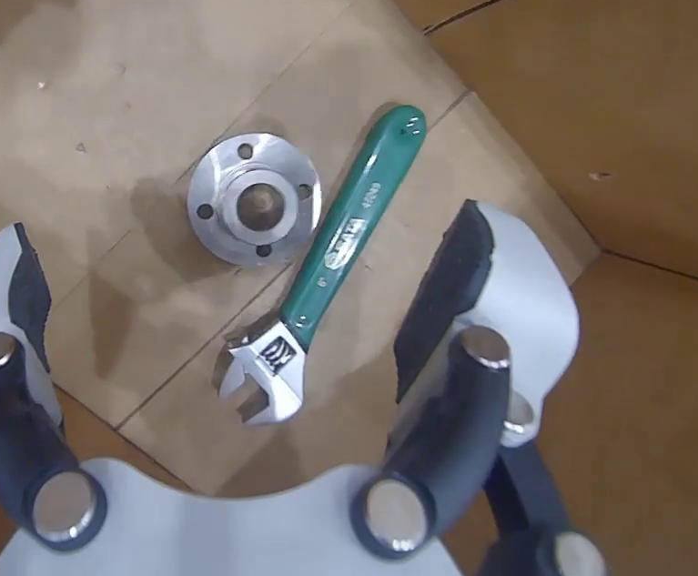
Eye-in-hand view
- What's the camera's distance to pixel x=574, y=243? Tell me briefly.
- Looks like 24cm.
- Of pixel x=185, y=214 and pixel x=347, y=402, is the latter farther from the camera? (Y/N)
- Y
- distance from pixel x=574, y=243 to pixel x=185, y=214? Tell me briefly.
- Looks like 19cm.
